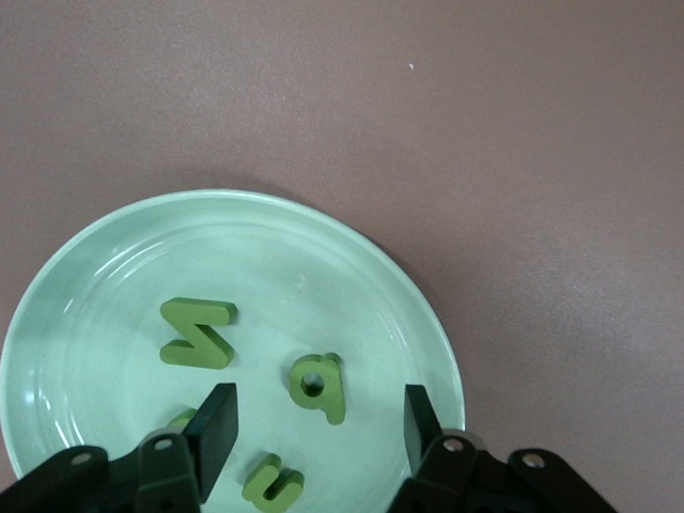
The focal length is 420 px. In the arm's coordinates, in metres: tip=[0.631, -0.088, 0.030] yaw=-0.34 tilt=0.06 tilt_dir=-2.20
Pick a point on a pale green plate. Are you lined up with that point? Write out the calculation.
Pale green plate: at (96, 268)
Spot straight below the gripper: (323, 391)
Gap right in the image ≈ -0.096 m
Gap up in the image ≈ 0.058 m
Image right, in the arm's axes = (cos(yaw), sin(yaw)) = (cos(-0.34), sin(-0.34)) = (0.943, -0.333)
Image up, in the arm's axes = (-sin(yaw), cos(yaw)) = (0.333, 0.943)
Move = gap right · image right + gap up · image up = -0.096 · (0.943, -0.333) + 0.058 · (0.333, 0.943) = (-0.071, 0.087) m
New position = tip + move = (0.631, -0.088) + (-0.071, 0.087) = (0.560, -0.001) m
Distance to move = √((-0.071)² + 0.087²) = 0.112 m
Lined up (within 0.02 m)? 0.112 ≥ 0.02, so no
